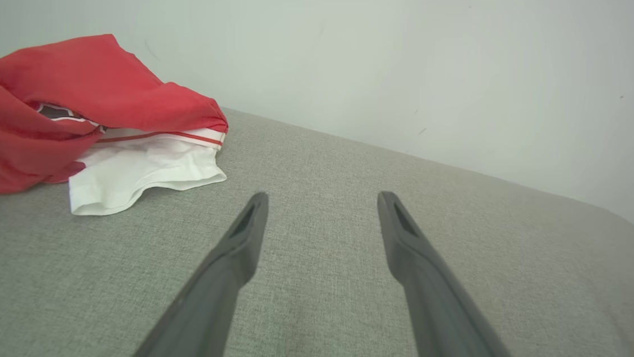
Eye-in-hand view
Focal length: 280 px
The nearer to the camera, of the spot at 210,166 and the spot at 238,127, is the spot at 210,166.
The nearer to the camera, of the spot at 120,22 and the spot at 189,95, is the spot at 189,95.
The nearer to the camera, of the spot at 429,83 and the spot at 275,237, is the spot at 275,237.
